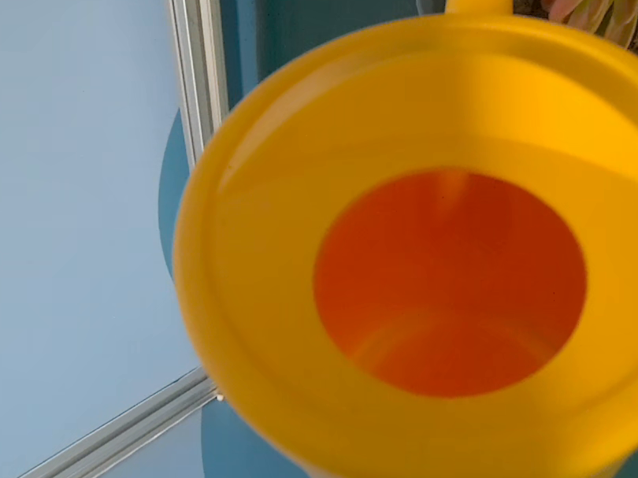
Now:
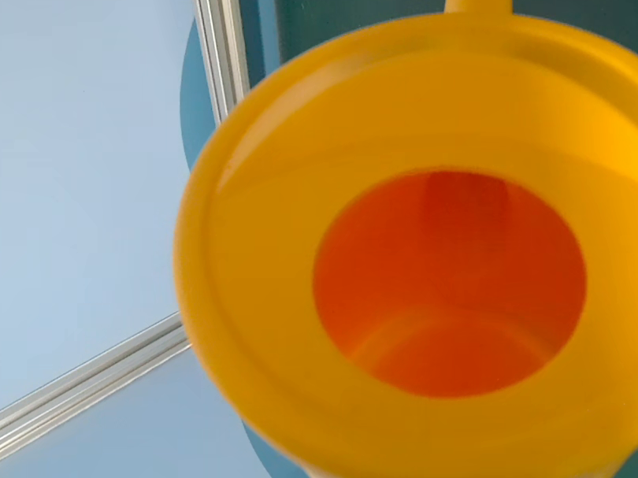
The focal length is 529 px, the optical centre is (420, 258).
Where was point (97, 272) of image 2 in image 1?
[58, 368]
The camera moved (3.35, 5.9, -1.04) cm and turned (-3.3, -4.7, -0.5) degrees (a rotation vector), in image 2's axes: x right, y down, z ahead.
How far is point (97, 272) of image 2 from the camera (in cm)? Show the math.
Match in image 1: (58, 368)
Lens distortion: small, but non-square pixels can throw off triangulation
Depth by eye ≈ 61.4 cm
